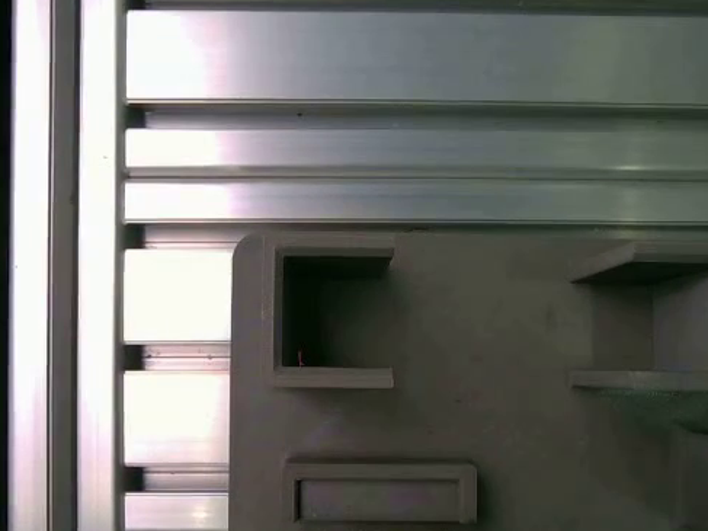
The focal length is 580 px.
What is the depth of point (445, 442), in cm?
18.3
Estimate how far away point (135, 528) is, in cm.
18.9
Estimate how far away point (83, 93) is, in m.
0.190
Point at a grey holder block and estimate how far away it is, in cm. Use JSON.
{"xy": [673, 304], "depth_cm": 17.3}
